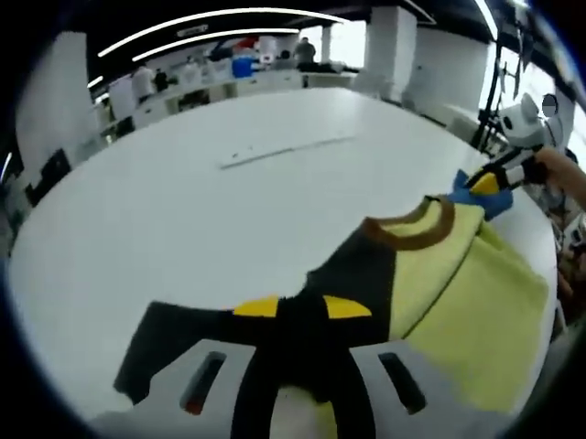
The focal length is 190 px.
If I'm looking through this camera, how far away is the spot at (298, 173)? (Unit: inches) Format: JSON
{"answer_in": 10.3}
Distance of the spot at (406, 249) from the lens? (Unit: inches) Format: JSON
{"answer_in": 6.4}
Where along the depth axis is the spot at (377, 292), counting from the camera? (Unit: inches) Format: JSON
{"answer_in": 5.3}
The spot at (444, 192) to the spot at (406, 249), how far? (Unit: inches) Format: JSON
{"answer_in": 6.5}
